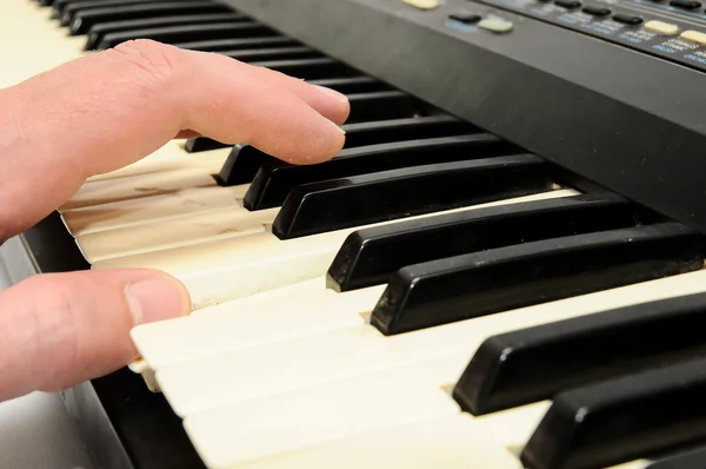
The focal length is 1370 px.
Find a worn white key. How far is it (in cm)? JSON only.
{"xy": [259, 261], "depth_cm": 33.2}
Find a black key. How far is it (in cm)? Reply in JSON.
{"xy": [533, 273], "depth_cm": 31.0}
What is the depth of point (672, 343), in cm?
28.5
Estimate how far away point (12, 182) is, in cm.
33.6
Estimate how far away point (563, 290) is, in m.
0.312
